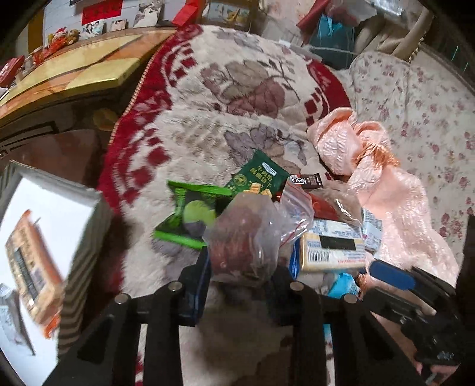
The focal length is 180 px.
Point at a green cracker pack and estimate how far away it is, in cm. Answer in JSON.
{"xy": [261, 170], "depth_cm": 21.0}
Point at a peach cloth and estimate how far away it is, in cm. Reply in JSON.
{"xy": [356, 150], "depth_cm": 26.0}
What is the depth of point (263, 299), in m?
0.157
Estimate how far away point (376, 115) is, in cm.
34.3
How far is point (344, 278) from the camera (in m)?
0.177
